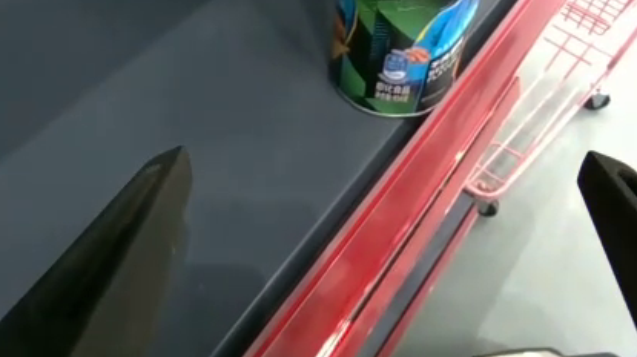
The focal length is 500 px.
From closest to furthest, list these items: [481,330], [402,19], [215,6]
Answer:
[402,19], [215,6], [481,330]

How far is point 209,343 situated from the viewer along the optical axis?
20.0cm

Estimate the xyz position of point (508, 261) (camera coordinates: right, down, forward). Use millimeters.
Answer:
(478, 208, 1223)

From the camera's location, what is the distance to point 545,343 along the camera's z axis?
113.0cm

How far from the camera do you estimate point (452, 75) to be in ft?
0.822

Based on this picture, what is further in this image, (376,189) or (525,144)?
(525,144)

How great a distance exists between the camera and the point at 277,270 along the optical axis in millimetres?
215

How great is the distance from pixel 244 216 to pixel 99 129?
0.298 feet

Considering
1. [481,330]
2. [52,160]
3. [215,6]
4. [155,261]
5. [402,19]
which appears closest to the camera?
[155,261]

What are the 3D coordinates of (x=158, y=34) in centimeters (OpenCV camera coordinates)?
(-9.0, -8.2, 29.2)

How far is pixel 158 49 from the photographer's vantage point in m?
0.286

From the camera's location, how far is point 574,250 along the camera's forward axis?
1.242 meters

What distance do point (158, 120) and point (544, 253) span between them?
3.922 feet

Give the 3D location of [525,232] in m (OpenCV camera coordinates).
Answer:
(0.538, 0.140, 1.263)

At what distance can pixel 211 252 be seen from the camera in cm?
22.1

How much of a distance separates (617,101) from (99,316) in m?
1.681

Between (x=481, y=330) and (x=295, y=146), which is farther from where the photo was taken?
(x=481, y=330)

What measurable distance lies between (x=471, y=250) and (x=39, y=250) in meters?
1.138

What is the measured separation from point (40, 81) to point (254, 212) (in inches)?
5.54

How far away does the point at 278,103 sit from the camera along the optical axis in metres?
0.265

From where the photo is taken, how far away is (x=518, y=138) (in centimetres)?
134.7

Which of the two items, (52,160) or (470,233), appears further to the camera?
(470,233)

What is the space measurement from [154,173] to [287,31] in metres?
0.198
